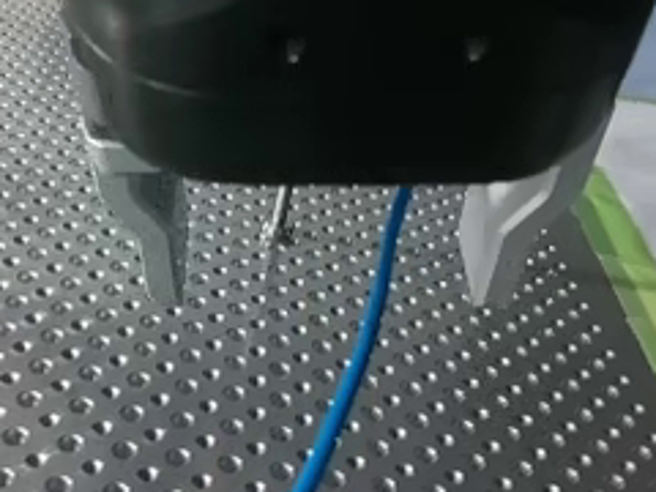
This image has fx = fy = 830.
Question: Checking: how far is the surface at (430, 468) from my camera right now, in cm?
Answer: 33.4 cm.

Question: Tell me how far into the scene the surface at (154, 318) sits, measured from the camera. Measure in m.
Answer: 0.377 m.

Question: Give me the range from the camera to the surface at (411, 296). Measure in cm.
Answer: 44.0 cm.

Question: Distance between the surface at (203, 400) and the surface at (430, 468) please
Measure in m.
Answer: 0.095 m.

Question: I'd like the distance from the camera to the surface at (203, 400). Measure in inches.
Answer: 13.3 in.

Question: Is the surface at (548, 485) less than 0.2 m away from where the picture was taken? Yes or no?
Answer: No.

